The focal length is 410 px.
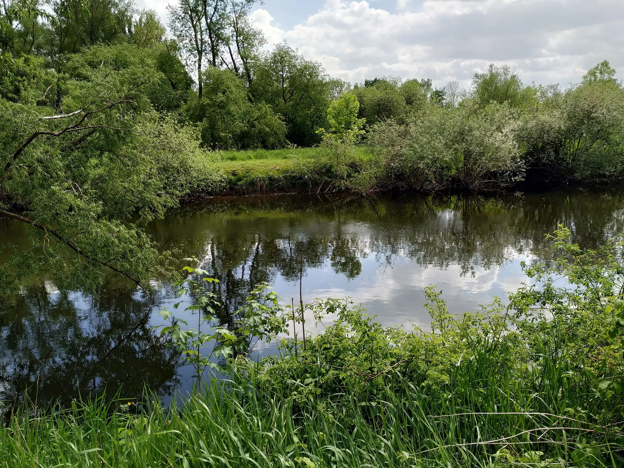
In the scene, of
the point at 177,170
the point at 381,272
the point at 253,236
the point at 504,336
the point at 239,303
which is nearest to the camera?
the point at 504,336

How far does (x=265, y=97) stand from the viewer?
39.5 meters

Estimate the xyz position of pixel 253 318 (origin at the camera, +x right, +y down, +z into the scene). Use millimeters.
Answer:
(-779, 1130, 5547)

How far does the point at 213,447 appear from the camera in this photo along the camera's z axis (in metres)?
3.60

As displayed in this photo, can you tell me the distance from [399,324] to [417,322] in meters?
0.42

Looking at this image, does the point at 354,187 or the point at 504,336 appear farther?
the point at 354,187

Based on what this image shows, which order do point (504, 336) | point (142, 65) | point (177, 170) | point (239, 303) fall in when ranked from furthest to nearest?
point (142, 65), point (177, 170), point (239, 303), point (504, 336)

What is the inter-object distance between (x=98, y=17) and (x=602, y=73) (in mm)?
61097

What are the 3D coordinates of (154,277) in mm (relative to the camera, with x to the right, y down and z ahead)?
(-4710, 1293, 12398)

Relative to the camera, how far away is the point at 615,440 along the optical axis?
329 centimetres

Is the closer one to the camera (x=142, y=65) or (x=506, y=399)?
(x=506, y=399)

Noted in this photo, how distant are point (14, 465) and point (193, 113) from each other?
3333cm

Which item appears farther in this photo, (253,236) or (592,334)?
(253,236)

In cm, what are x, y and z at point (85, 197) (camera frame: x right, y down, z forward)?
(-494, -79, 902)

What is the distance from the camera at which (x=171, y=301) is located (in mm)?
11109

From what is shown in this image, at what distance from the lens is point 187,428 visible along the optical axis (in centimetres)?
371

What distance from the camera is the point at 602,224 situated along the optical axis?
721 inches

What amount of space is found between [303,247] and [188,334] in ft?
35.6

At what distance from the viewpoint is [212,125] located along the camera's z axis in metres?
33.3

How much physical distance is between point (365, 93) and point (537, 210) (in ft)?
93.4

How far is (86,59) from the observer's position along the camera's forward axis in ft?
107

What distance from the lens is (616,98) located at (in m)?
26.9

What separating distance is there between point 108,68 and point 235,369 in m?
9.71
